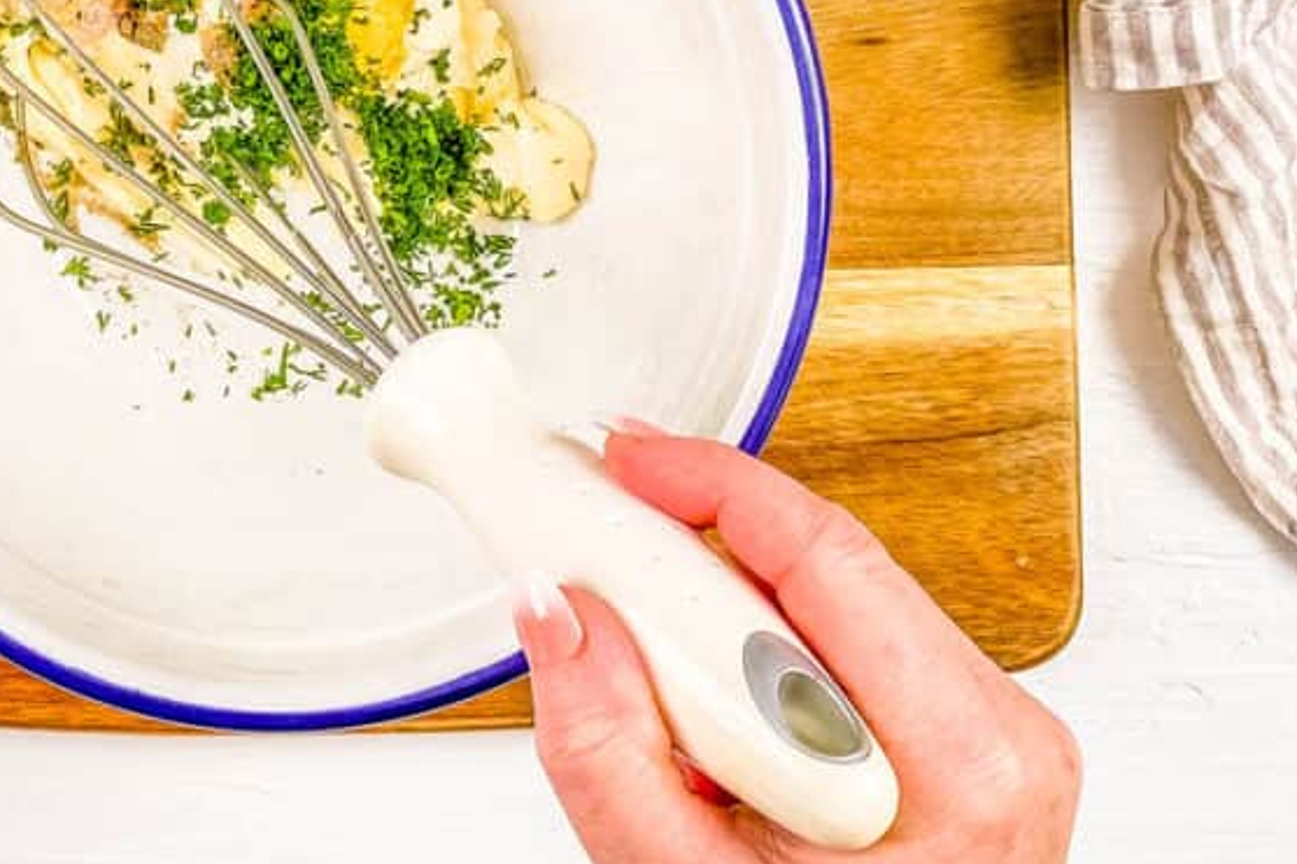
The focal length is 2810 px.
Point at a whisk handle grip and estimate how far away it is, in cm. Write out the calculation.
Position in the image: (648, 585)
Opposite edges: (399, 357), (886, 830)
Span in the image = √((886 - 399)² + (830 - 357)²) = 679 px
Actual span ≈ 12.8 cm
Distance = focal length · actual span / span in the image = 2810 · 12.8 / 679 = 53.0 cm
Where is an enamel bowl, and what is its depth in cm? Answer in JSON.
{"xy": [110, 418], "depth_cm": 67.8}
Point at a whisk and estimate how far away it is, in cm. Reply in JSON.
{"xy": [438, 394], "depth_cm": 56.5}
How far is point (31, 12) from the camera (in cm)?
64.7
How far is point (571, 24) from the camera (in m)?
0.670
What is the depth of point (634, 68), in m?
0.660
